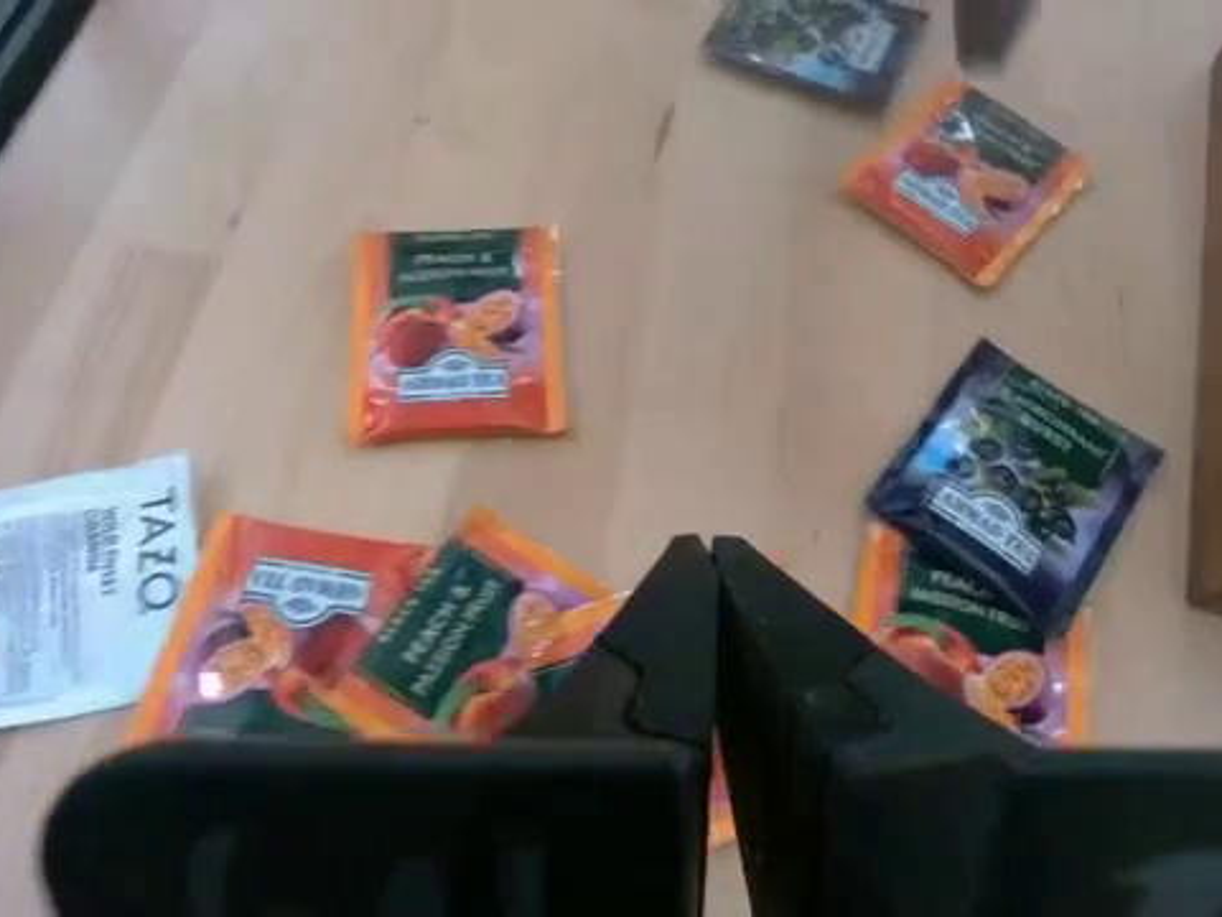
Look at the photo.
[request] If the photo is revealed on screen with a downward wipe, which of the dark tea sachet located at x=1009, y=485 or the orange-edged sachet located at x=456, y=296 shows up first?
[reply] the orange-edged sachet
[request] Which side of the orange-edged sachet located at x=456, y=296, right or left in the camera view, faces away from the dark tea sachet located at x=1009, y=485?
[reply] left
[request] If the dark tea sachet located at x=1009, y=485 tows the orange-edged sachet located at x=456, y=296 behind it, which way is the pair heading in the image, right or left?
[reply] right
